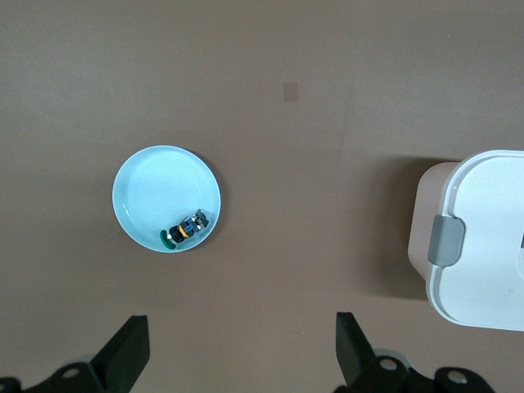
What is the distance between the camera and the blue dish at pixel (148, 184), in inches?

21.5

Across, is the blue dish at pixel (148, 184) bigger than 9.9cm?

yes

